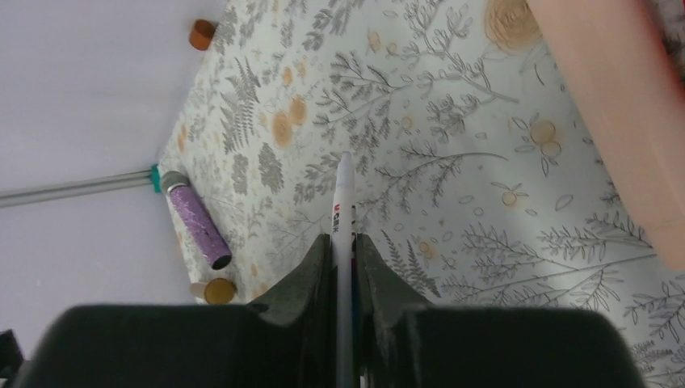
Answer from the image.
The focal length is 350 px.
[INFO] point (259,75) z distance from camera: 40.0 centimeters
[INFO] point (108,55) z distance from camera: 46.5 centimeters
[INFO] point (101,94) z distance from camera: 53.6 centimeters
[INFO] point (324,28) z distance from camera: 30.2 centimeters
